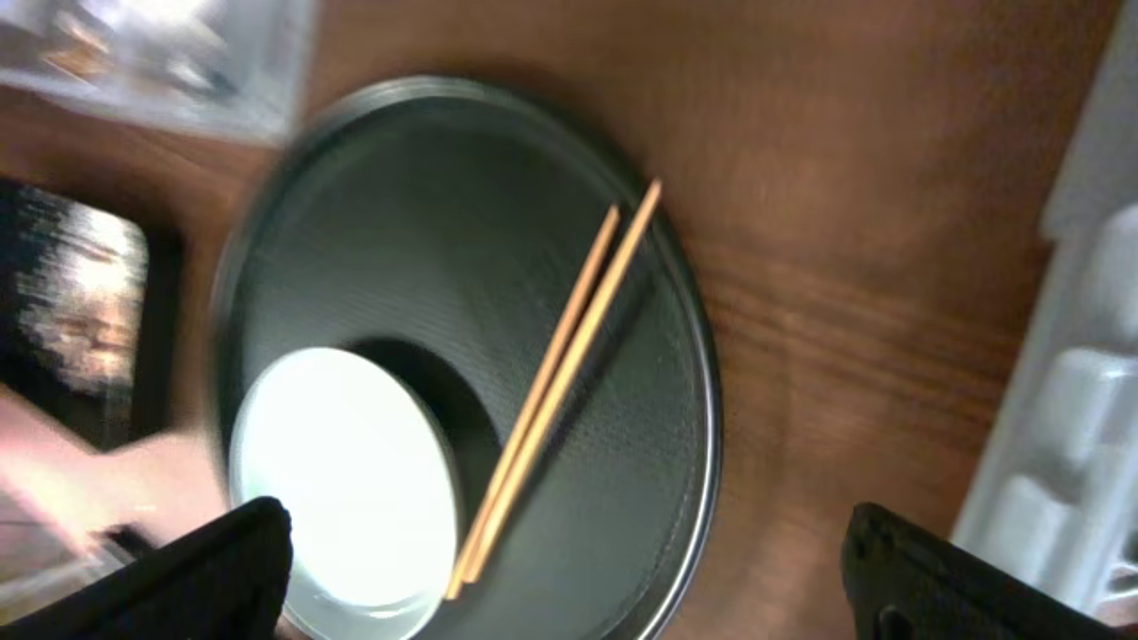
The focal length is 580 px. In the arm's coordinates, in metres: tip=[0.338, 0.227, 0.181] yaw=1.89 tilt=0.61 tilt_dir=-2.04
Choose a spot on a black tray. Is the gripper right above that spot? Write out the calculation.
Black tray: pixel (404, 256)
Where the gripper would land: (748, 391)
Error right in the image ≈ -0.201 m
Error up in the image ≈ 0.070 m
Image right, in the arm's axes = (cos(yaw), sin(yaw)) = (cos(1.89), sin(1.89)) = (-0.314, 0.949)
Image up, in the arm's axes = (-sin(yaw), cos(yaw)) = (-0.949, -0.314)
Move = error right × image right + error up × image up = -0.201 × (-0.314, 0.949) + 0.070 × (-0.949, -0.314) = (-0.003, -0.213) m
Goal = tip + move = (0.338, 0.227) + (-0.003, -0.213) = (0.335, 0.014) m
Length of the move = √((-0.003)² + (-0.213)²) = 0.213 m
Lined up (within 0.02 m)? 0.213 ≥ 0.02, so no
